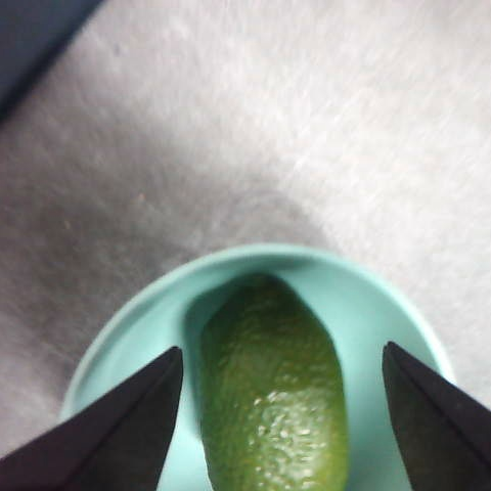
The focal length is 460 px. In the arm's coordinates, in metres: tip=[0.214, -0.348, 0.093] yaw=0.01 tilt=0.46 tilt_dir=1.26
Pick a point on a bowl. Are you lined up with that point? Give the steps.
Bowl: at (364, 314)
Spot straight below the gripper: (276, 346)
Error right in the picture: about 0.033 m
Error up in the picture: about 0.009 m
Picture right, in the arm's axes = (cos(yaw), sin(yaw)) = (cos(0.01), sin(0.01)) = (1.000, 0.010)
Picture up, in the arm's axes = (-sin(yaw), cos(yaw)) = (-0.010, 1.000)
Move = error right * picture right + error up * picture up = 0.033 * (1.000, 0.010) + 0.009 * (-0.010, 1.000) = (0.033, 0.009) m
New position = tip + move = (0.214, -0.348) + (0.033, 0.009) = (0.247, -0.339) m
Length of the move = sqrt(0.033^2 + 0.009^2) = 0.034 m
Lined up (within 0.02 m)? 0.034 >= 0.02, so no
